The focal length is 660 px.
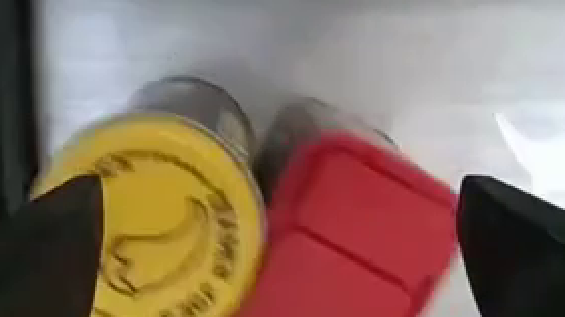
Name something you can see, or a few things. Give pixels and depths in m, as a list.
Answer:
- black frame rail [5,110]: 0.227 m
- red tin [335,269]: 0.170 m

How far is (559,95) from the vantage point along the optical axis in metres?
0.248

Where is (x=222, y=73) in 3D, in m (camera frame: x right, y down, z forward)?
(-0.023, -0.032, 0.242)

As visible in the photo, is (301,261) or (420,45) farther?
(420,45)

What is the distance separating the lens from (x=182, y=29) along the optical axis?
23.8 centimetres

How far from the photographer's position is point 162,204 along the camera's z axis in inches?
5.32

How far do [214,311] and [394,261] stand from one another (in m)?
0.053

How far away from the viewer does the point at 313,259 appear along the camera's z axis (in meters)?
0.170

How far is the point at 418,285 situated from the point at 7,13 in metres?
0.162

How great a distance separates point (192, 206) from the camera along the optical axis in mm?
136

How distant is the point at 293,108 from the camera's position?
0.801ft

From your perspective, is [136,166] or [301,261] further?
[301,261]

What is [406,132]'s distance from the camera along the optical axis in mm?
249

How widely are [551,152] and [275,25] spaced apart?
0.113 m

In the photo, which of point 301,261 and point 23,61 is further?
point 23,61

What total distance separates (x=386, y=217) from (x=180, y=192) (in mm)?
58

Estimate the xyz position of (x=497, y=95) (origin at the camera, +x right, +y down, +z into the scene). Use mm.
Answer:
(79, -24, 247)

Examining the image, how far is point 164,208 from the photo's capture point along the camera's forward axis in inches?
5.33
